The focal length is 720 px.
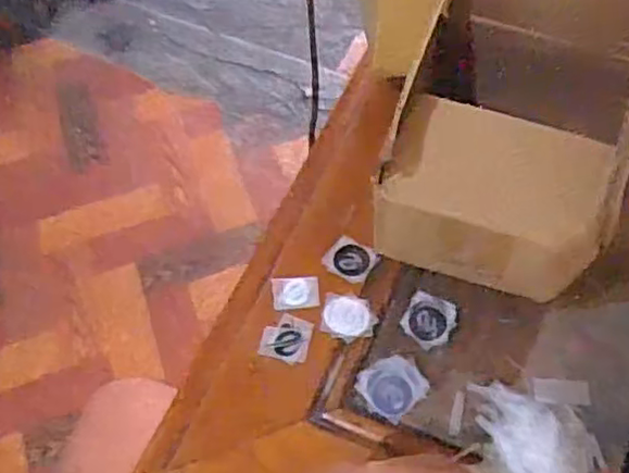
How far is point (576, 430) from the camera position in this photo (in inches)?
17.09

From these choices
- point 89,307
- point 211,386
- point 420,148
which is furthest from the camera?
point 89,307

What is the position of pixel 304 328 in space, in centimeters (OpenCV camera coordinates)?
(-0.6, 6.0, 46.9)

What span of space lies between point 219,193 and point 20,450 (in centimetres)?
52.7

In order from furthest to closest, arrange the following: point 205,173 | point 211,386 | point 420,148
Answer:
point 205,173
point 211,386
point 420,148

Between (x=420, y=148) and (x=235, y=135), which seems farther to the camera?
(x=235, y=135)

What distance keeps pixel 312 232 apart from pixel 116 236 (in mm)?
738

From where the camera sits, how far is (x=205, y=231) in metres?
1.184

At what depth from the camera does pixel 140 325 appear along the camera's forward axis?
3.750ft

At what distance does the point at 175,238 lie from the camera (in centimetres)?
117.2

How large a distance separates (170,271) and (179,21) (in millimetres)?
589

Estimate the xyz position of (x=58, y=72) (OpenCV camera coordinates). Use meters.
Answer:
(-0.475, -0.304, 1.354)

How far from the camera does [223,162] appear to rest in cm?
129.7

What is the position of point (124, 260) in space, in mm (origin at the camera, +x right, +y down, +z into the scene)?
(-306, 39, 1168)

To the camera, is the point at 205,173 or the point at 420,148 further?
the point at 205,173

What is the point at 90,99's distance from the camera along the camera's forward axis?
4.342ft

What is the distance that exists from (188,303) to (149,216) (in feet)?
0.518

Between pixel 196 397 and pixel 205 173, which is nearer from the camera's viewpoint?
pixel 196 397

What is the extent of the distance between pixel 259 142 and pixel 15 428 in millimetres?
622

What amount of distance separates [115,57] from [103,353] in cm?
59.5

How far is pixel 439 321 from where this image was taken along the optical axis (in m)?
0.473

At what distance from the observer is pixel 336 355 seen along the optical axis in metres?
0.461

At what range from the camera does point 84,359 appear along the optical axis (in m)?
1.114
